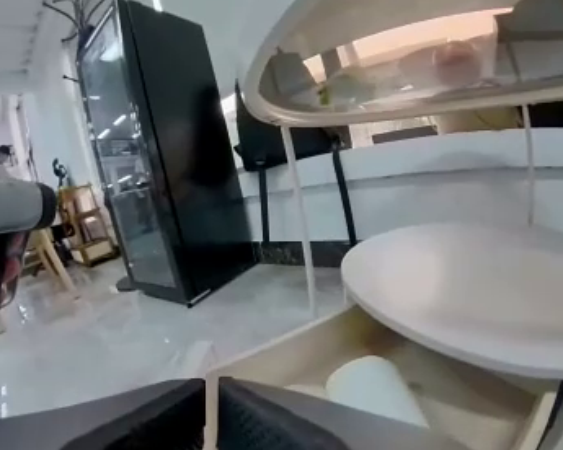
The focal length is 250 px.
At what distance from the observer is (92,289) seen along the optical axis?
107.2 cm

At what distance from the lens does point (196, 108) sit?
83.0 centimetres

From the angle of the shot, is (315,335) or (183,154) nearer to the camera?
(315,335)

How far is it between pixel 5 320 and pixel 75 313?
1.875ft

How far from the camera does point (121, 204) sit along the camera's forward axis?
2.614ft

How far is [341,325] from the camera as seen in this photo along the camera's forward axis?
0.307 meters

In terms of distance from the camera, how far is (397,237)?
0.484 m

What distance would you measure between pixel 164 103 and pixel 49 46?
10.542ft

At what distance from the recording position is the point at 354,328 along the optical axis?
31.9cm

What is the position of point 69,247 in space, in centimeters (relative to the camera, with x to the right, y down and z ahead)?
(-230.4, 19.5, 206.6)

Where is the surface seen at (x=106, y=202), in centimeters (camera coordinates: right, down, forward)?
(-71.0, -11.0, 85.7)

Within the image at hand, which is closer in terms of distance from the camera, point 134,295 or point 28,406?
point 28,406

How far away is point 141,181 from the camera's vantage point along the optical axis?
0.699 metres

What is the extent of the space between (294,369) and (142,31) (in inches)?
39.57

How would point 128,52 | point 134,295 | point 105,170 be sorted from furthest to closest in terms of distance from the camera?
point 134,295 > point 105,170 > point 128,52

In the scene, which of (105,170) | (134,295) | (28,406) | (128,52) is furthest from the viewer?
(134,295)

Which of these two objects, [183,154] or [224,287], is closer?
[183,154]

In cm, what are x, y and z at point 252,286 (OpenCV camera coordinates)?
(-9.9, 21.6, 85.9)

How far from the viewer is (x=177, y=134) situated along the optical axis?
74.1 centimetres

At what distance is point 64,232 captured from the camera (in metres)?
1.981

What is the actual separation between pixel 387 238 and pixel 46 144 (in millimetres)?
4046

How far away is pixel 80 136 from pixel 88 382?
261.8 cm

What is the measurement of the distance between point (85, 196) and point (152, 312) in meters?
1.813
